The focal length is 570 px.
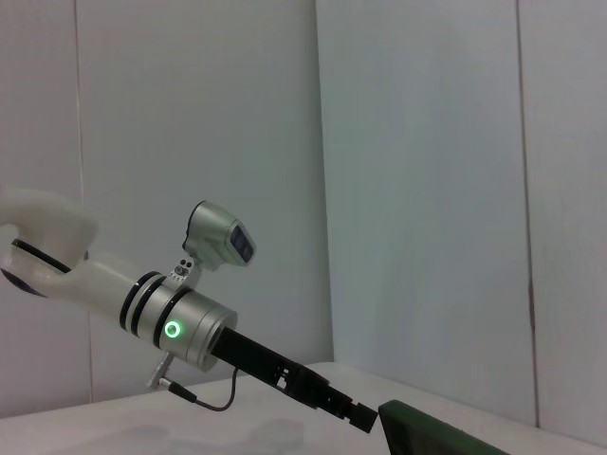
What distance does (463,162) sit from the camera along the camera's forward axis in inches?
26.80

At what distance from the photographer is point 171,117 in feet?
2.662

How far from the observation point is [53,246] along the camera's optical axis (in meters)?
0.491

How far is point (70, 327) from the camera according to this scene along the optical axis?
742mm

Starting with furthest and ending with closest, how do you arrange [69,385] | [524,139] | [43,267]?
[69,385] → [524,139] → [43,267]

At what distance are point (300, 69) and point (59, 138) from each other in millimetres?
390

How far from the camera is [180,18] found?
0.813 meters

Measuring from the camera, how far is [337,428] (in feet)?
2.090

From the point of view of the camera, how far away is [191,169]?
831 millimetres

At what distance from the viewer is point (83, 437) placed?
627 millimetres

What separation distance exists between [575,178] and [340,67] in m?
0.442

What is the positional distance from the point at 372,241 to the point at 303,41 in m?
0.352

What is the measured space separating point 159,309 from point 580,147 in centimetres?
41.3

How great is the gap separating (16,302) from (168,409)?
225mm

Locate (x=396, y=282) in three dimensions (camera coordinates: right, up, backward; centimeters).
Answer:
(12.1, -7.5, -79.6)

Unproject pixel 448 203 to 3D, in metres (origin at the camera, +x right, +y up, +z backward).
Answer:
(0.169, 0.031, -0.703)

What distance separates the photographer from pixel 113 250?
0.771m

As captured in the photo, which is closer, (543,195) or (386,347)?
(543,195)

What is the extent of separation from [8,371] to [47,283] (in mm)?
298

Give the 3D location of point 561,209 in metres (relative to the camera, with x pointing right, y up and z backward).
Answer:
(0.248, 0.019, -0.570)

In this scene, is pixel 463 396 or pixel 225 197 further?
pixel 225 197

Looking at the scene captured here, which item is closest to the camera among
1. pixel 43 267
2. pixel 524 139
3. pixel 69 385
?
pixel 43 267
